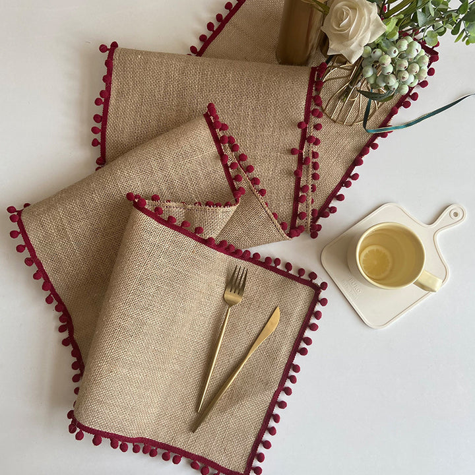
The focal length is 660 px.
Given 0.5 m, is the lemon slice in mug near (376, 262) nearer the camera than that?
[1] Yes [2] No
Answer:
2
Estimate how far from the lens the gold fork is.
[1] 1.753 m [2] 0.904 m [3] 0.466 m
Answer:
2
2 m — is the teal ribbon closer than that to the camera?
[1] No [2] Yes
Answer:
2
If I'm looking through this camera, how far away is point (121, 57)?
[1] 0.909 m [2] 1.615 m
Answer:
1
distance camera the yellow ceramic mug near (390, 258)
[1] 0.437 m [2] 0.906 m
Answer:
2
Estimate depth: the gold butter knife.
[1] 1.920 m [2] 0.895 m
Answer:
2
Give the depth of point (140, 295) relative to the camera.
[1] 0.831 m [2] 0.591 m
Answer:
1
